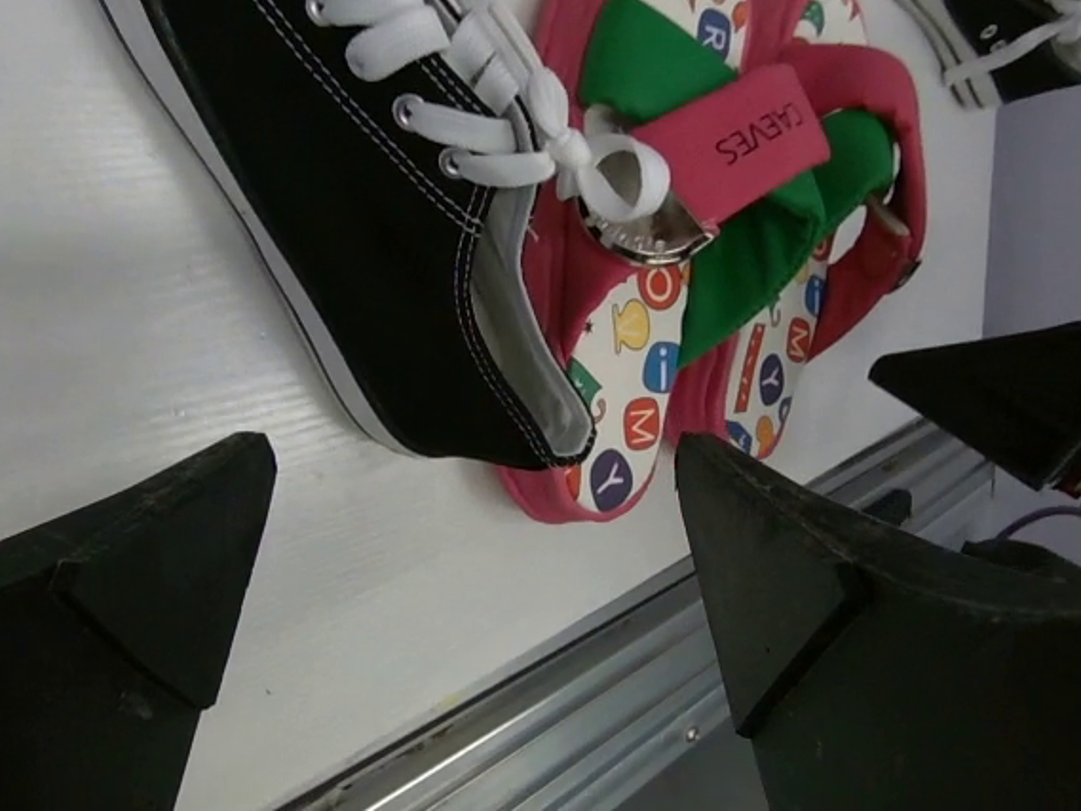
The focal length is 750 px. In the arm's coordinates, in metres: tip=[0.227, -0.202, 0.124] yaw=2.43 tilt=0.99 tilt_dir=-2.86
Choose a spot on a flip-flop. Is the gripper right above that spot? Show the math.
Flip-flop: at (644, 12)
Spot straight below the gripper: (254, 387)
Offset right in the image ~ 0.134 m
Offset up in the image ~ 0.131 m
Image right, in the arm's axes = (cos(yaw), sin(yaw)) = (cos(2.43), sin(2.43)) = (-0.757, 0.653)
Image up, in the arm's axes = (-sin(yaw), cos(yaw)) = (-0.653, -0.757)
Move = offset right * image right + offset up * image up = 0.134 * (-0.757, 0.653) + 0.131 * (-0.653, -0.757) = (-0.187, -0.012) m
Goal = tip + move = (0.227, -0.202) + (-0.187, -0.012) = (0.040, -0.214) m
Length of the move = sqrt((-0.187)**2 + (-0.012)**2) = 0.187 m
Lined up (within 0.02 m)? 0.187 >= 0.02, so no
